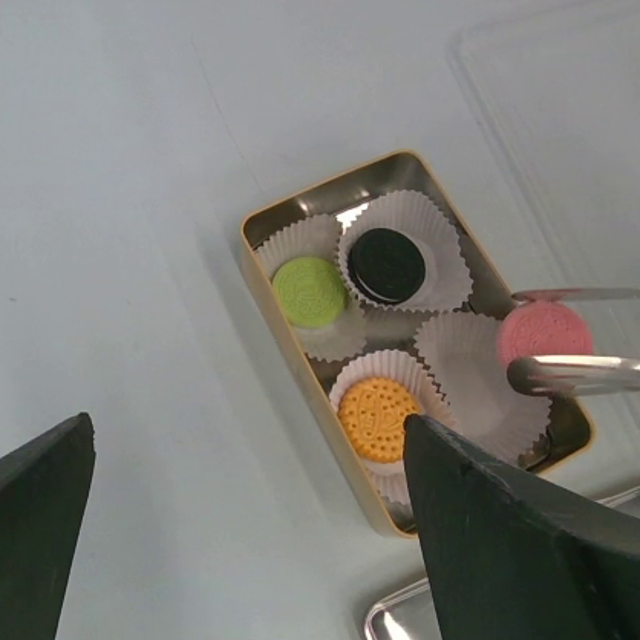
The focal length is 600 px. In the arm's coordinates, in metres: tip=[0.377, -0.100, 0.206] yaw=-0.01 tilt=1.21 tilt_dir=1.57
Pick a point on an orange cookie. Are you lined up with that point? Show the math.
Orange cookie: at (375, 406)
Spot straight below the gripper: (262, 506)
Gap right in the image ~ 0.063 m
Gap up in the image ~ 0.052 m
Image right, in the arm's axes = (cos(yaw), sin(yaw)) = (cos(-0.01), sin(-0.01)) = (1.000, -0.010)
Image up, in the arm's axes = (-sin(yaw), cos(yaw)) = (0.010, 1.000)
Move = gap right * image right + gap up * image up = 0.063 * (1.000, -0.010) + 0.052 * (0.010, 1.000) = (0.064, 0.051) m
New position = tip + move = (0.377, -0.100) + (0.064, 0.051) = (0.441, -0.049) m
Length of the move = sqrt(0.064**2 + 0.051**2) = 0.082 m
Lined up (within 0.02 m)? 0.082 >= 0.02, so no
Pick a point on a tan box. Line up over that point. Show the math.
Tan box: at (398, 172)
Spot straight below the gripper: (262, 506)
Gap right in the image ~ 0.082 m
Gap up in the image ~ 0.185 m
Image right, in the arm's axes = (cos(yaw), sin(yaw)) = (cos(-0.01), sin(-0.01)) = (1.000, -0.010)
Image up, in the arm's axes = (-sin(yaw), cos(yaw)) = (0.010, 1.000)
Move = gap right * image right + gap up * image up = 0.082 * (1.000, -0.010) + 0.185 * (0.010, 1.000) = (0.084, 0.184) m
New position = tip + move = (0.377, -0.100) + (0.084, 0.184) = (0.461, 0.084) m
Length of the move = sqrt(0.084**2 + 0.184**2) = 0.202 m
Lined up before moving (within 0.02 m)? 0.202 >= 0.02, so no
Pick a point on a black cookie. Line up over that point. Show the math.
Black cookie: at (386, 264)
Spot straight below the gripper: (262, 506)
Gap right in the image ~ 0.075 m
Gap up in the image ~ 0.135 m
Image right, in the arm's axes = (cos(yaw), sin(yaw)) = (cos(-0.01), sin(-0.01)) = (1.000, -0.010)
Image up, in the arm's axes = (-sin(yaw), cos(yaw)) = (0.010, 1.000)
Move = gap right * image right + gap up * image up = 0.075 * (1.000, -0.010) + 0.135 * (0.010, 1.000) = (0.076, 0.134) m
New position = tip + move = (0.377, -0.100) + (0.076, 0.134) = (0.453, 0.034) m
Length of the move = sqrt(0.076**2 + 0.134**2) = 0.154 m
Lined up before moving (within 0.02 m)? 0.154 >= 0.02, so no
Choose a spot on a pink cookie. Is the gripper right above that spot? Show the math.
Pink cookie: at (542, 326)
Spot straight below the gripper: (262, 506)
Gap right in the image ~ 0.136 m
Gap up in the image ~ 0.075 m
Image right, in the arm's axes = (cos(yaw), sin(yaw)) = (cos(-0.01), sin(-0.01)) = (1.000, -0.010)
Image up, in the arm's axes = (-sin(yaw), cos(yaw)) = (0.010, 1.000)
Move = gap right * image right + gap up * image up = 0.136 * (1.000, -0.010) + 0.075 * (0.010, 1.000) = (0.137, 0.074) m
New position = tip + move = (0.377, -0.100) + (0.137, 0.074) = (0.514, -0.026) m
Length of the move = sqrt(0.137**2 + 0.074**2) = 0.156 m
Lined up (within 0.02 m)? 0.156 >= 0.02, so no
